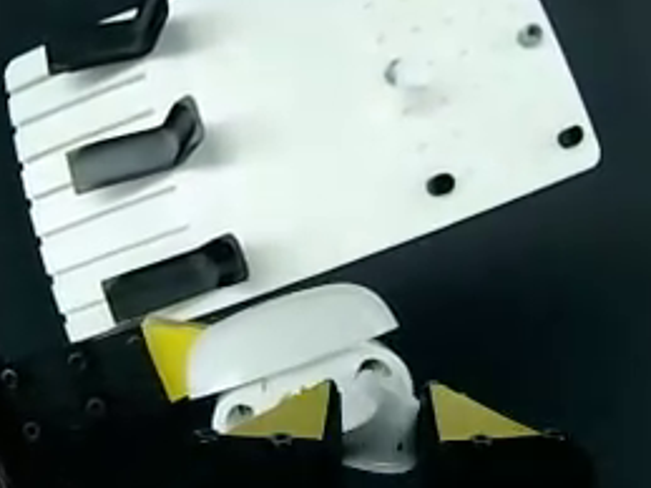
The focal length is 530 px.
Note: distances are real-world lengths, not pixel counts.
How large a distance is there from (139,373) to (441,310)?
179 mm

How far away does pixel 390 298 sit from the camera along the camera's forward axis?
263 mm

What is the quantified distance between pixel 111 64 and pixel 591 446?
339 millimetres

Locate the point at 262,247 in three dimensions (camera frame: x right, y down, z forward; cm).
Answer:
(-3.0, 0.2, 25.2)

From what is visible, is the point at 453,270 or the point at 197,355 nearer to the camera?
the point at 197,355

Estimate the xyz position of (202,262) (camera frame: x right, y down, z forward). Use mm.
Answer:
(-53, 9, 224)

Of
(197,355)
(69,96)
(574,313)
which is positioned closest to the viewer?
(197,355)

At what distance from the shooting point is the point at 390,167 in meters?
0.256

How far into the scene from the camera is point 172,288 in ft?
0.741

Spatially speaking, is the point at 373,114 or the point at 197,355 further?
the point at 373,114

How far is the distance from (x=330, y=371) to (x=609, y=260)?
0.720 feet

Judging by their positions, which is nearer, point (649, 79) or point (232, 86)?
point (232, 86)

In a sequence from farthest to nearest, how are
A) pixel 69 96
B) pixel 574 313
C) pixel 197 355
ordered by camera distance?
pixel 574 313 → pixel 69 96 → pixel 197 355

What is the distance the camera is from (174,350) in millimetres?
121

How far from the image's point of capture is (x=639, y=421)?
0.276 m

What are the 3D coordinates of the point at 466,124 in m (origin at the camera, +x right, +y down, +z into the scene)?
(0.072, -0.061, 0.259)

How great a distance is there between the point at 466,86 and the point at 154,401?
0.708ft

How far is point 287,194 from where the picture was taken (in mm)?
252

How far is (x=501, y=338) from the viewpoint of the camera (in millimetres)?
268

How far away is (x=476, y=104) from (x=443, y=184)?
4.9 centimetres

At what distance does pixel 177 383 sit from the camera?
0.121 meters

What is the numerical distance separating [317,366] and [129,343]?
0.045 metres

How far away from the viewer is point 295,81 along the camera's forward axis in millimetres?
252
